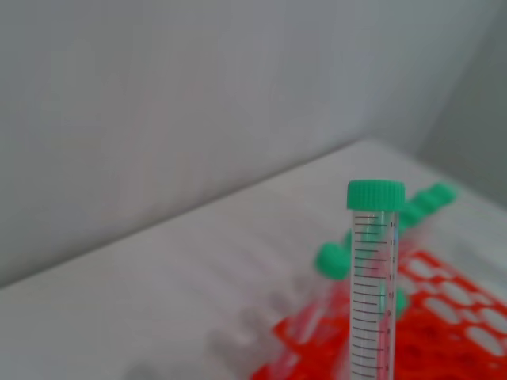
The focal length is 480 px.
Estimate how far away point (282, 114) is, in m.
0.542
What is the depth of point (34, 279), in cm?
34.6
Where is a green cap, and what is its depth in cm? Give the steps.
Location: (331, 263)
Edge pixels: (325, 277), (341, 246)
Size in the image = sqrt((341 - 325)^2 + (277 - 246)^2) = 35 px
Physical size ≈ 2.0 cm
Depth = focal length * physical size / size in the image = 480 * 2.0 / 35 = 27.4 cm
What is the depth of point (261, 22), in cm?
42.3
